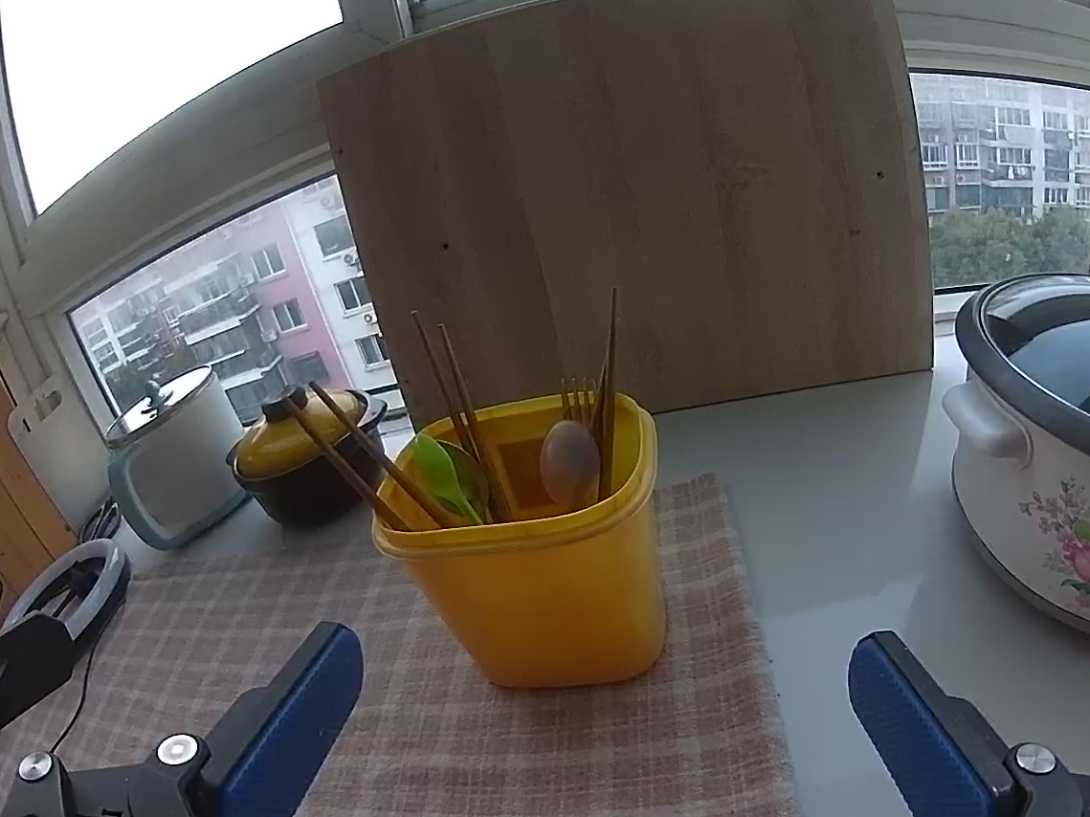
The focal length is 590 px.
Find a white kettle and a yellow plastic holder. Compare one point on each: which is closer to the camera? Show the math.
White kettle: at (173, 483), depth ≈ 53.7 cm
Yellow plastic holder: at (550, 600), depth ≈ 28.0 cm
Depths: 28.0 < 53.7
Closer: yellow plastic holder
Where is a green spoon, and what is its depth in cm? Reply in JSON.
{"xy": [433, 466], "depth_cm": 32.7}
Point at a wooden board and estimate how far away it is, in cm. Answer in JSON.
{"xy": [710, 146], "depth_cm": 46.5}
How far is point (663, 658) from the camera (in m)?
0.346
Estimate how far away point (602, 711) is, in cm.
32.3
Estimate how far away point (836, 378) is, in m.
0.561
